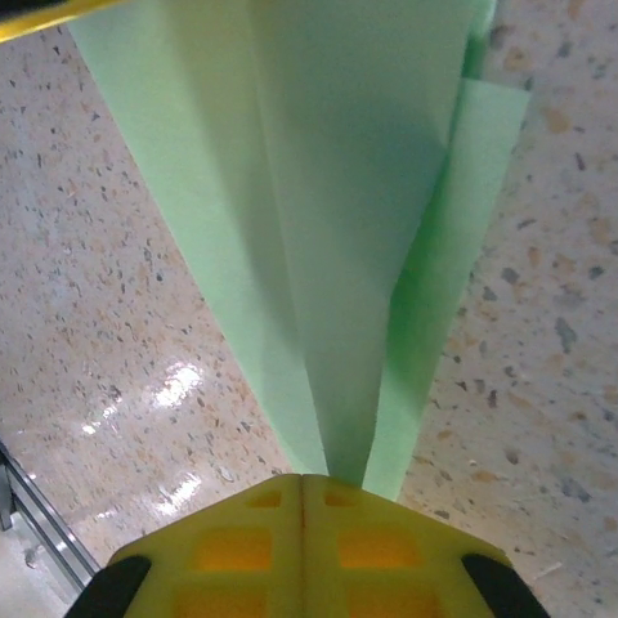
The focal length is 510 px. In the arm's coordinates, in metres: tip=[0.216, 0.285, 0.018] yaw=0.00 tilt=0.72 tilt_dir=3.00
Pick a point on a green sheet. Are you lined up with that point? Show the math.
Green sheet: at (301, 144)
Spot straight below the gripper: (338, 473)
Error right in the picture ≈ -0.001 m
Error up in the picture ≈ 0.062 m
Picture right, in the arm's axes = (cos(yaw), sin(yaw)) = (cos(0.00), sin(0.00)) = (1.000, 0.000)
Picture up, in the arm's axes = (-sin(yaw), cos(yaw)) = (0.000, 1.000)
Move = error right × picture right + error up × picture up = -0.001 × (1.000, 0.000) + 0.062 × (0.000, 1.000) = (-0.001, 0.062) m
Goal = tip + move = (0.216, 0.285) + (-0.001, 0.062) = (0.215, 0.347) m
Length of the move = √((-0.001)² + 0.062²) = 0.062 m
Lined up (within 0.02 m)? 0.062 ≥ 0.02, so no
